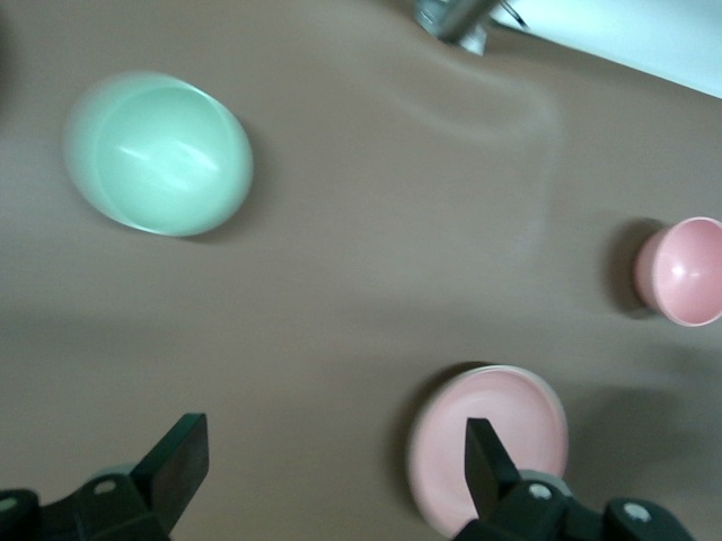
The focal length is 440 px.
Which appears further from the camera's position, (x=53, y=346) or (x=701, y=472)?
(x=701, y=472)

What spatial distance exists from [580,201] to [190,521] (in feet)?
1.900

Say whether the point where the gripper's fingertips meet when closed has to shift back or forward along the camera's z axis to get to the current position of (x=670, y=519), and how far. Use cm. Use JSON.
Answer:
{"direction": "back", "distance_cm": 7.0}

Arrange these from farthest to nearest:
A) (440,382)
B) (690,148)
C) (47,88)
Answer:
(690,148), (440,382), (47,88)

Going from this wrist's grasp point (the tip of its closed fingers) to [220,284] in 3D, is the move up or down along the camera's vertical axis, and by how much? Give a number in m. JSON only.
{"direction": "up", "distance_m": 0.053}

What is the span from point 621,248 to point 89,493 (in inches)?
24.28

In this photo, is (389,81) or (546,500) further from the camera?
(389,81)

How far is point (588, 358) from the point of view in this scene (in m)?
0.561

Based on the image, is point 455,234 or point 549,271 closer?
point 455,234

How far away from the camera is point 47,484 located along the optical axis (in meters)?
0.417

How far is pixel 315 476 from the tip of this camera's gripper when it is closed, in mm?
357

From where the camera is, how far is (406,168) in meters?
0.489

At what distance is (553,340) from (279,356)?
1.108 ft

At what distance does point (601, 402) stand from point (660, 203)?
0.906ft

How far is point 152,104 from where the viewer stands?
0.393 meters

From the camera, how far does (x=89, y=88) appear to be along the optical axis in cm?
41.0

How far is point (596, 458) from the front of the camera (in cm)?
57.2

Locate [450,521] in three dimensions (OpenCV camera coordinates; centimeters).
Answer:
(9.9, 28.2, 49.8)

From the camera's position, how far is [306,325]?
0.470 meters

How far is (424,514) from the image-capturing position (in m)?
0.492

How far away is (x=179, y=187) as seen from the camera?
0.422 meters

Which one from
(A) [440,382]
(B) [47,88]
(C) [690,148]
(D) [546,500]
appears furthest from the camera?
(C) [690,148]

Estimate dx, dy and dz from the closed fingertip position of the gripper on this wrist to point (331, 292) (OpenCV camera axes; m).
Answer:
(-0.026, -0.044, 0.311)

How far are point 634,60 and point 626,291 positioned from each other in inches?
11.57

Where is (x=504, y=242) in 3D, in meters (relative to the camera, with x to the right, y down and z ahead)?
(0.168, -0.039, 0.524)

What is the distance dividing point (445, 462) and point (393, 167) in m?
0.343

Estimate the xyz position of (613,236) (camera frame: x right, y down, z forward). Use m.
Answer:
(0.321, -0.051, 0.561)
